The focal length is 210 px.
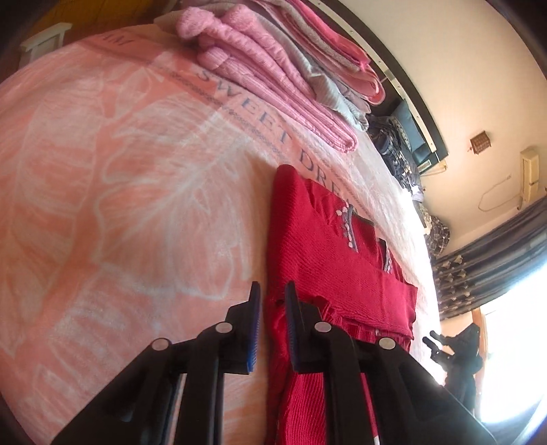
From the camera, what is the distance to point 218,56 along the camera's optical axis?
9.04 inches

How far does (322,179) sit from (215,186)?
219mm

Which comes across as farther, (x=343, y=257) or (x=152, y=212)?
(x=343, y=257)

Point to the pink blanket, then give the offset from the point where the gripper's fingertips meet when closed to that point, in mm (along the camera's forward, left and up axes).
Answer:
(119,170), offset (-8, 115, 81)

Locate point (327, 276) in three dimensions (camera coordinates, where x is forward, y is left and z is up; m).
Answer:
(0.229, -0.062, -0.050)

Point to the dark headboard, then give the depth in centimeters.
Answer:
(410,86), 107.4 centimeters

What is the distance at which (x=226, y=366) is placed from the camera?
0.212ft

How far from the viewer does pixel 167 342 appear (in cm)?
6.6

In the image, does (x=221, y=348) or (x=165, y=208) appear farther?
(x=165, y=208)

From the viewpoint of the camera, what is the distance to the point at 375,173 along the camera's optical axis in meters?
0.729

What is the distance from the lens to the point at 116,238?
10.7 cm

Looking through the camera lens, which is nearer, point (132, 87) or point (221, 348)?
point (221, 348)

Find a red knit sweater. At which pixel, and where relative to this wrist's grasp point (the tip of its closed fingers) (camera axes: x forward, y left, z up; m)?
(324, 246), offset (0.120, -0.064, 0.018)

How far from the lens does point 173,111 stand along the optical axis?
0.588ft

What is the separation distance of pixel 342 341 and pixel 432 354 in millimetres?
520

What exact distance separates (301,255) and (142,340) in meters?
0.162

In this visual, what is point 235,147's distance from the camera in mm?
220

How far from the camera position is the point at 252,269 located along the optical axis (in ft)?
0.572

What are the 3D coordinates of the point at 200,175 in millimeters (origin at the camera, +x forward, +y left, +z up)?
(174, 64, 51)

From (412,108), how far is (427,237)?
146.4 cm
